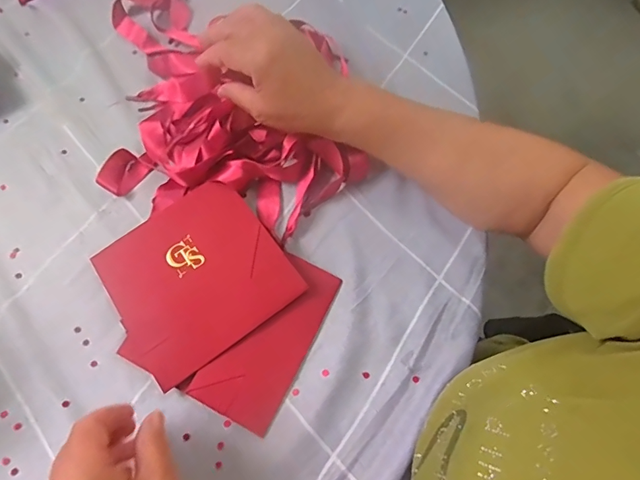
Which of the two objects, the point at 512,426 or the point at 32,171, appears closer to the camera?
the point at 512,426

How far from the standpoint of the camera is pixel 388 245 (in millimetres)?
379

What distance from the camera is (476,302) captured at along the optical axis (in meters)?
0.355

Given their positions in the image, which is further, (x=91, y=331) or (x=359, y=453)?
(x=91, y=331)

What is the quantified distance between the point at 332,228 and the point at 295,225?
3.4 cm

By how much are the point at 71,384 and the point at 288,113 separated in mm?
284

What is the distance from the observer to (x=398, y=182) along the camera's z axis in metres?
0.394

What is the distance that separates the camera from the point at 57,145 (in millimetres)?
434

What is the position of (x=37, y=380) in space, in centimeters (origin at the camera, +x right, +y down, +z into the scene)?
(-23.2, 11.5, 34.6)

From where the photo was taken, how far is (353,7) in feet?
1.625

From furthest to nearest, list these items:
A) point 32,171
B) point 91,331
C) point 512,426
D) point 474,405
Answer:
1. point 32,171
2. point 91,331
3. point 474,405
4. point 512,426

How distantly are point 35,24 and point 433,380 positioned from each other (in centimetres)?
59.4

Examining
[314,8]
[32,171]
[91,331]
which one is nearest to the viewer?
[91,331]

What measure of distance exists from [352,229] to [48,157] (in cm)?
31.7

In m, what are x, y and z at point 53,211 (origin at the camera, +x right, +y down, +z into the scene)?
(-0.258, -0.027, 0.408)

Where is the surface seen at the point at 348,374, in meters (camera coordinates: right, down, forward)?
(0.023, 0.108, 0.337)

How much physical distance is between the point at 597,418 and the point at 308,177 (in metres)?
0.279

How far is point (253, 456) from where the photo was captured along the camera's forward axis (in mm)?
323

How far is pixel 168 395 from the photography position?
0.336 m

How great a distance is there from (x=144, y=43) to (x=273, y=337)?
1.218 feet

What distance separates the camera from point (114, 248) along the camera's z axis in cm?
37.7

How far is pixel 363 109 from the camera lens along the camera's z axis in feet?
1.132
